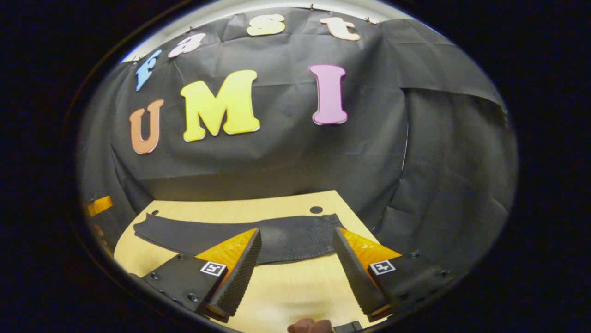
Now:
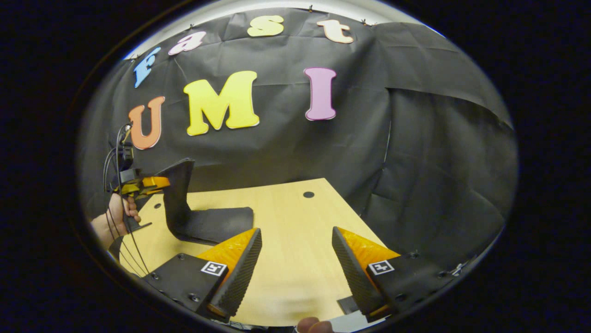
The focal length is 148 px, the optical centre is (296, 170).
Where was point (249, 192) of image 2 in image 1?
[250, 204]
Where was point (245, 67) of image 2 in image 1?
[244, 67]
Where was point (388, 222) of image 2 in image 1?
[403, 236]
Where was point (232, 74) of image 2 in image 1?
[230, 74]
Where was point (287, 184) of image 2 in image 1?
[293, 197]
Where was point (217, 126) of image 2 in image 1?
[214, 132]
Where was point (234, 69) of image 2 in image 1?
[233, 69]
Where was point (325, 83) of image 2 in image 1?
[333, 81]
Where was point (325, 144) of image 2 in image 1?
[336, 152]
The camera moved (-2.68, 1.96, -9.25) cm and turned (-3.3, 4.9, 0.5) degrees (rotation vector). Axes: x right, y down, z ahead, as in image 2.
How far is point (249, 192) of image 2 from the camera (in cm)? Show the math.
Same point in image 1: (250, 204)
Lens distortion: too large to triangulate
Depth by eye ≈ 71.3 cm
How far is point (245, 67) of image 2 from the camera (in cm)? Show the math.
Same point in image 1: (244, 67)
Lens distortion: too large to triangulate
Depth by eye ≈ 52.2 cm
